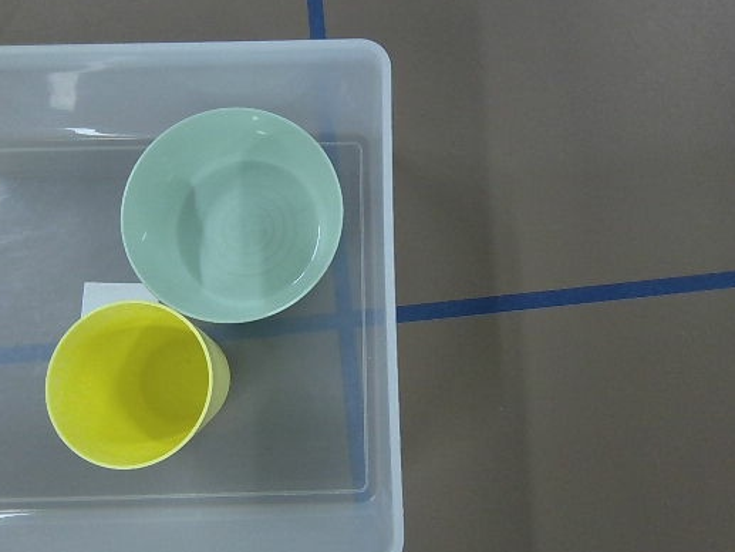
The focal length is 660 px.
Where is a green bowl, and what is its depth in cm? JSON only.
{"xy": [233, 197], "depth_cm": 40.4}
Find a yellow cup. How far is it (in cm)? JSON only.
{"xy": [135, 379], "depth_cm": 37.4}
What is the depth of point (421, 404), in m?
0.386
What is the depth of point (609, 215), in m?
0.407
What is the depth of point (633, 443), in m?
0.384
